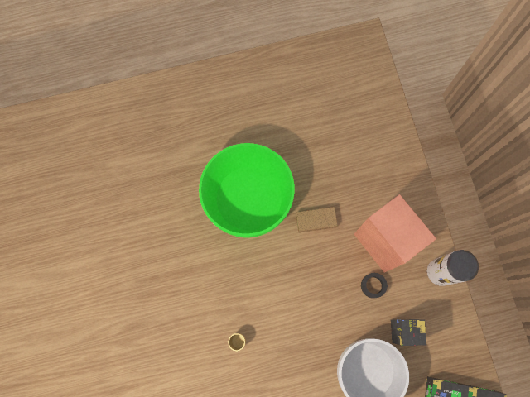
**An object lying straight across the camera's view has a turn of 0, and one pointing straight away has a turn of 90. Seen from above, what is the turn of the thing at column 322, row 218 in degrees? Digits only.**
8

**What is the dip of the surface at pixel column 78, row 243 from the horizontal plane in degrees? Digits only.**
0

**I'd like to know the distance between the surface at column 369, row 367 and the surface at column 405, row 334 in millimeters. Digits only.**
121

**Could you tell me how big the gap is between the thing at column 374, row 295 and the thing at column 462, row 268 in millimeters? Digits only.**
82

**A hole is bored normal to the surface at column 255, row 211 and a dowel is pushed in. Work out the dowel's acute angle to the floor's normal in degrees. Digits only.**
0

